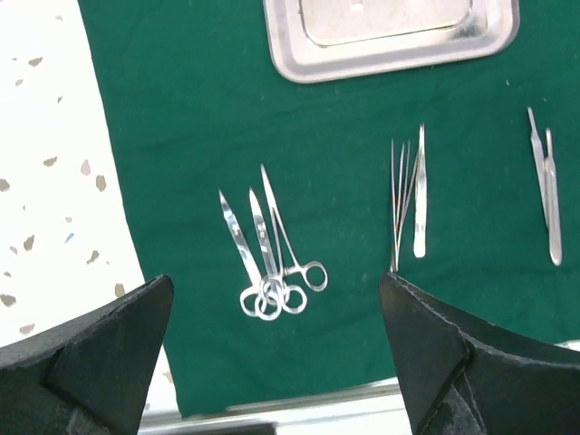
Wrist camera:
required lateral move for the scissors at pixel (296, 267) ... Right
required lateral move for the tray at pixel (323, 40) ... Right
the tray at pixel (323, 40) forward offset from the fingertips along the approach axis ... 29.7cm
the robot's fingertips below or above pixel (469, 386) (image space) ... Above
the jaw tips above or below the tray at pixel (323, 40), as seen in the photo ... Below
